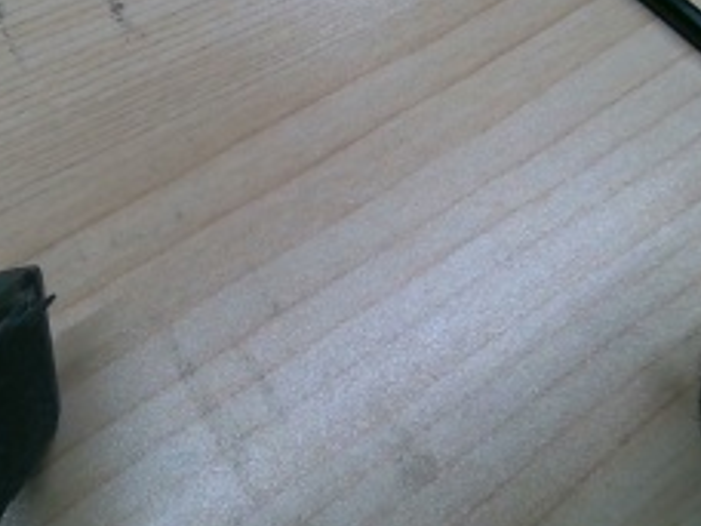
Let me know the depth of the surface at (x=585, y=7).
a) 13.2 centimetres
b) 3.4 centimetres
c) 6.7 centimetres
d) 26.0 centimetres
Answer:
a
What's the range from the camera to the rack at (x=677, y=13)?
a) 56.8 centimetres
b) 27.1 centimetres
c) 119.4 centimetres
d) 12.9 centimetres
Answer:
d
The surface at (x=355, y=167) — depth?
a) 11.4 centimetres
b) 21.5 centimetres
c) 6.0 centimetres
Answer:
a
